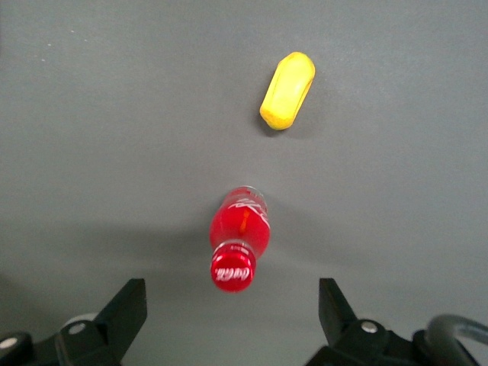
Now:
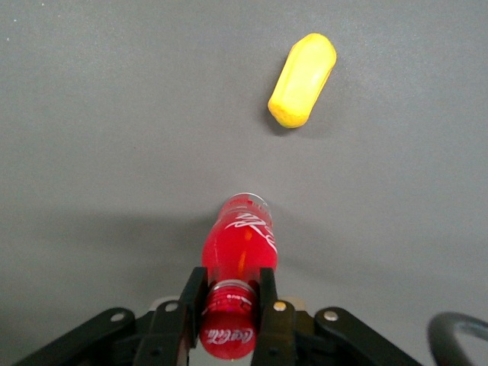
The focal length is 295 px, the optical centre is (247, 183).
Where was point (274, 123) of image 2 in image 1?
[265, 126]
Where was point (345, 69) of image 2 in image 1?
[324, 80]
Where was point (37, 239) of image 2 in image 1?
[65, 228]
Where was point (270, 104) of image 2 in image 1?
[261, 110]
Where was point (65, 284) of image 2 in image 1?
[88, 268]
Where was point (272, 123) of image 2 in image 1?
[264, 126]
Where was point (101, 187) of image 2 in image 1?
[120, 183]
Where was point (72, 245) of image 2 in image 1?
[95, 233]
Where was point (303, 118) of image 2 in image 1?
[288, 121]
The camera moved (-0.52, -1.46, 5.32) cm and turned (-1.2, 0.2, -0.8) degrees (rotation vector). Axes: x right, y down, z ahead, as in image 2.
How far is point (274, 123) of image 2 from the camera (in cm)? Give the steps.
Same point in image 1: (265, 126)
Lens distortion: small
Without the rotation = (265, 126) rotated by (1.2, -0.2, 0.8) degrees = (265, 120)
Parallax in x = 265 − 274 = -9 px, too small to triangulate
Depth ≈ 29.3 cm
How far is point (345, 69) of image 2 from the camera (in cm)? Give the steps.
Same point in image 1: (324, 80)
Lens distortion: small
Without the rotation = (324, 80) rotated by (1.2, -0.2, 0.8) degrees = (325, 74)
Parallax in x = 325 − 345 = -20 px
Pixels from centre = 325 − 247 = 78 px
Depth = (focal length × move right − pixels from centre × move ahead) / parallax = (295 × (-0.52) − 78 × 5.32) / (-20) = (-153.4 − 414.96) / (-20) = -568.36 / (-20) = 28.4 cm
